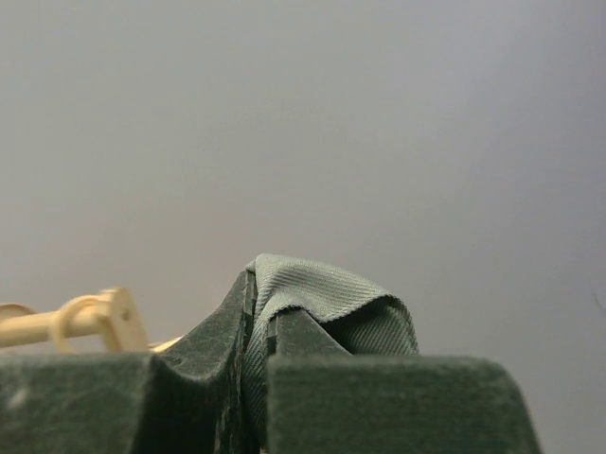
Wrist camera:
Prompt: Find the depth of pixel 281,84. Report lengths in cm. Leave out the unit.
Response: 46.3

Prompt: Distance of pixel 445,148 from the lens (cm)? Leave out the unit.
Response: 48.8

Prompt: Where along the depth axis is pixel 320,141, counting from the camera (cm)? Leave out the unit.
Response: 48.3

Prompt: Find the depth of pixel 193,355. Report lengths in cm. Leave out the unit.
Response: 7.5

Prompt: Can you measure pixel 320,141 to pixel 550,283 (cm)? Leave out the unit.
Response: 34.5

